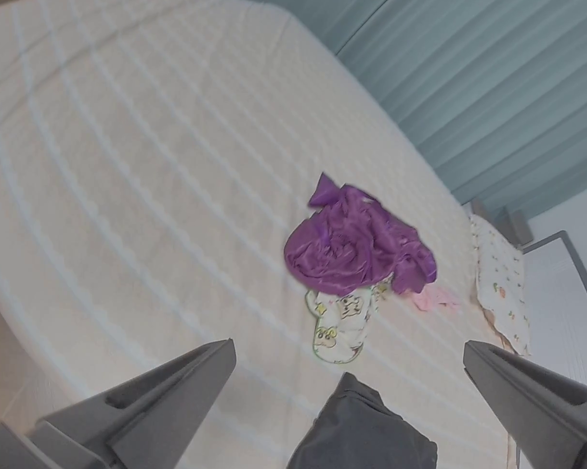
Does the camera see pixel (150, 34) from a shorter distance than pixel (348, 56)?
Yes.
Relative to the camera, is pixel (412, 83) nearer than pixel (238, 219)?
No.
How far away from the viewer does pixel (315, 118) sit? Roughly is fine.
Around 71 cm.
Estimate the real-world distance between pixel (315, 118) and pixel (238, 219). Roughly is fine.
Around 45 cm.
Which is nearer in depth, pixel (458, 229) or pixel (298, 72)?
Pixel (298, 72).
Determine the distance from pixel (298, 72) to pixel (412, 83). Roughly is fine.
Around 86 cm.
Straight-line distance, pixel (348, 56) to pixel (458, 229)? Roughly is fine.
Around 122 cm.
